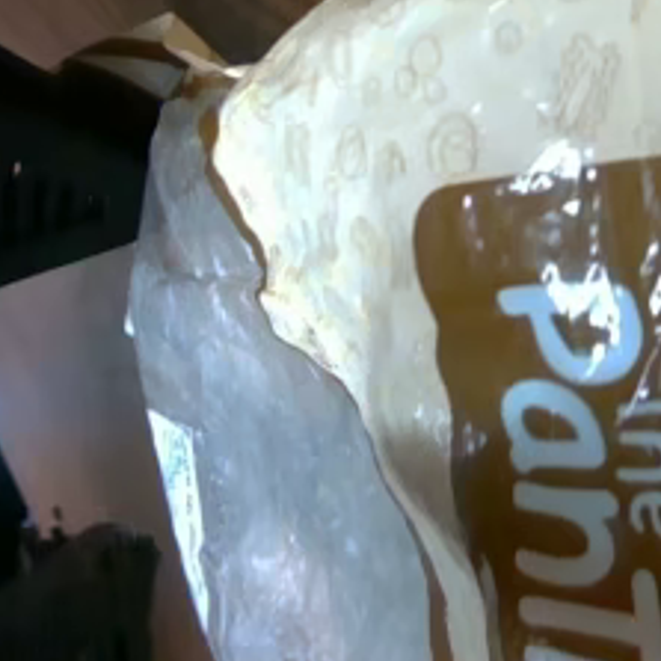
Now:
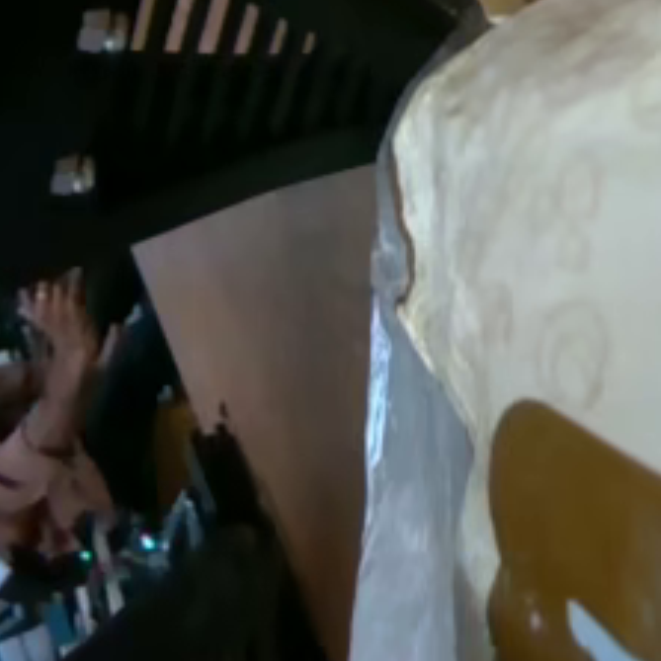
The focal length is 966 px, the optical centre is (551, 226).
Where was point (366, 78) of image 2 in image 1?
[64, 191]
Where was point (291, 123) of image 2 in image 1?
[1, 233]
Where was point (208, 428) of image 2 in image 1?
[45, 533]
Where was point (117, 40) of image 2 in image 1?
out of view
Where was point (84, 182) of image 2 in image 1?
out of view
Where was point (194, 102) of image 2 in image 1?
out of view
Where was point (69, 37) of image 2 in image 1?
out of view
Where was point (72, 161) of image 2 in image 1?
out of view
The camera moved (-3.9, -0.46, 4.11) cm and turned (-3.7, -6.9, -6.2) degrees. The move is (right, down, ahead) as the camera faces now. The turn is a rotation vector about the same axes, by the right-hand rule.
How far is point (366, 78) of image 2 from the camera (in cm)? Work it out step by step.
Match in image 1: (64, 191)
Lens distortion: small
Corrected for the turn = (64, 191) rotated by (3.7, 6.9, 6.2) degrees = (209, 88)
Shift in x = 209 - 366 = -157 px
Pixels from centre = 209 - 551 = -342 px
Depth = (focal length · move right - pixels from centre · move ahead) / shift = (966 · (-3.9) - (-342) · 4.11) / (-157) = (-3767.4 - (-1405.62)) / (-157) = -2361.78 / (-157) = 15.0 cm
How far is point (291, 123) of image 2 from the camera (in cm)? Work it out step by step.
Match in image 1: (1, 233)
Lens distortion: small
Corrected for the turn = (1, 233) rotated by (3.7, 6.9, 6.2) degrees = (150, 122)
Shift in x = 150 - 291 = -141 px
Pixels from centre = 150 - 551 = -401 px
Depth = (focal length · move right - pixels from centre · move ahead) / shift = (966 · (-3.9) - (-401) · 4.11) / (-141) = (-3767.4 - (-1648.11)) / (-141) = -2119.29 / (-141) = 15.0 cm
